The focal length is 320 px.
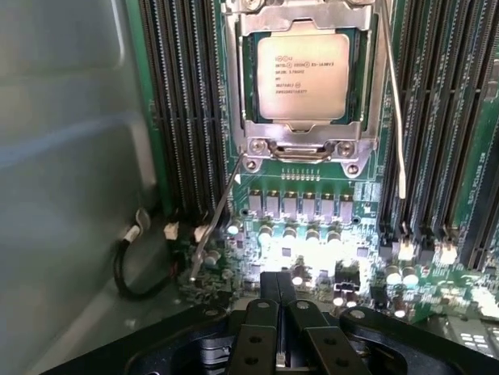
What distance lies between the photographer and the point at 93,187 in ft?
0.515

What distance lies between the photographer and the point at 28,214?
0.122m

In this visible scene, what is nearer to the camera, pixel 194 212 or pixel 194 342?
pixel 194 342

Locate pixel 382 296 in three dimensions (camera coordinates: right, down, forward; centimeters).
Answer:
(8.2, 6.7, 19.3)

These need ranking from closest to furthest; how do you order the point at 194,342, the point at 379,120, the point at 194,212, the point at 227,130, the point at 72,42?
the point at 194,342
the point at 72,42
the point at 379,120
the point at 227,130
the point at 194,212

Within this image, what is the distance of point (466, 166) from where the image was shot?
156 millimetres

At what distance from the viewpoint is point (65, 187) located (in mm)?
139

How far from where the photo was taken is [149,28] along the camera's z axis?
0.165 metres

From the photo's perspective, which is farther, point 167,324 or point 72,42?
point 72,42

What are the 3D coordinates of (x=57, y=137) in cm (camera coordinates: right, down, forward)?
(-8.0, -2.1, 13.2)

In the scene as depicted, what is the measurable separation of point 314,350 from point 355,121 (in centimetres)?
11.3

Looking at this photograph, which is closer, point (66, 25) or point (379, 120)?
point (66, 25)

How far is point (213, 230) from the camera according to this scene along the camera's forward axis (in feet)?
0.650

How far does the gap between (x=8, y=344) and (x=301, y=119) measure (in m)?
0.156

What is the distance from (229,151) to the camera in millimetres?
186

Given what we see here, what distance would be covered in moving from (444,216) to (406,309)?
72mm

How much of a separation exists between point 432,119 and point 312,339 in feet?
0.397

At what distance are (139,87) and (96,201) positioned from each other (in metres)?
0.070

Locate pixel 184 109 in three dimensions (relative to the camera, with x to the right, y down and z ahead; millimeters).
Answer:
(-37, -44, 180)

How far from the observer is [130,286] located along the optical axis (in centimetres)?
18.4

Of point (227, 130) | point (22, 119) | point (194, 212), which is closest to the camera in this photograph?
point (22, 119)

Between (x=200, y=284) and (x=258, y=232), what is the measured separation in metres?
0.067

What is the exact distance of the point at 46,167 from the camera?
0.128 metres
